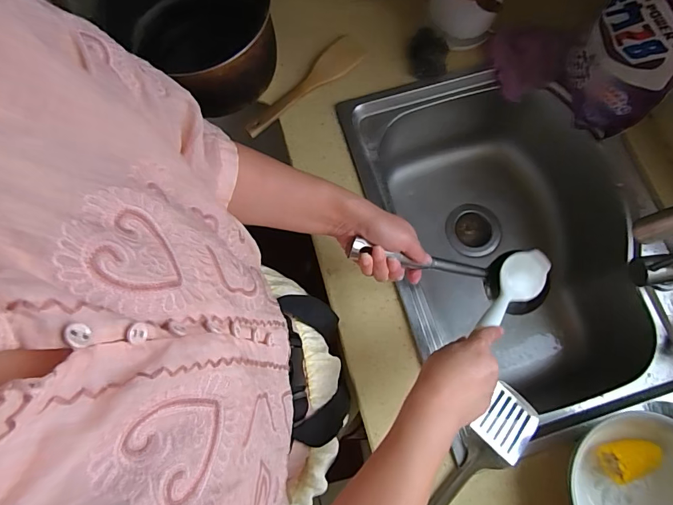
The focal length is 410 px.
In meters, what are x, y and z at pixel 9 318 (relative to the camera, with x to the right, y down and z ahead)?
(-0.121, 0.025, 0.159)

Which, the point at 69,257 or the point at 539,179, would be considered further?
the point at 539,179

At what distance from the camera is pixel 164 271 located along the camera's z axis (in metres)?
0.225

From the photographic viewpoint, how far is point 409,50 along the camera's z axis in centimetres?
67.9

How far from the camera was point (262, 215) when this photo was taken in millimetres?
427

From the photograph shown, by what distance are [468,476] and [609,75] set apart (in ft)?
1.911

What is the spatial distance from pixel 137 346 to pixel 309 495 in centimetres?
32.5

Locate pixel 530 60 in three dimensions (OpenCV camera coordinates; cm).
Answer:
(32.1, -31.6, 66.0)

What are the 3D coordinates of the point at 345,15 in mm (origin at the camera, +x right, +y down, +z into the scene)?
(17, -411, 709)

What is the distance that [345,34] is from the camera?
70.0 centimetres

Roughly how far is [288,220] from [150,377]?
0.883 feet

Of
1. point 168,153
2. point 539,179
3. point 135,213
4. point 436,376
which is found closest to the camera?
point 135,213

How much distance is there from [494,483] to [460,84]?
596 mm

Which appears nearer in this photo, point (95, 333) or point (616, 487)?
point (95, 333)

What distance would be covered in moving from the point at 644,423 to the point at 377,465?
36.7 cm

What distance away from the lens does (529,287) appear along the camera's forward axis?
556 mm

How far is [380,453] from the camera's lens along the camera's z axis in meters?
0.345

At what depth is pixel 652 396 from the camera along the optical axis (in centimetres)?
51.9

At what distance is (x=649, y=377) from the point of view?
0.535 m

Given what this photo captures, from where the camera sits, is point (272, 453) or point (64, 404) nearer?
point (64, 404)

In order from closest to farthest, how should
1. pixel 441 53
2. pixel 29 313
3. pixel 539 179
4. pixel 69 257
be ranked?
pixel 29 313, pixel 69 257, pixel 441 53, pixel 539 179

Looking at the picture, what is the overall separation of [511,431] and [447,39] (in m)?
0.603

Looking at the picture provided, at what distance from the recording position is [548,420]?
21.17 inches
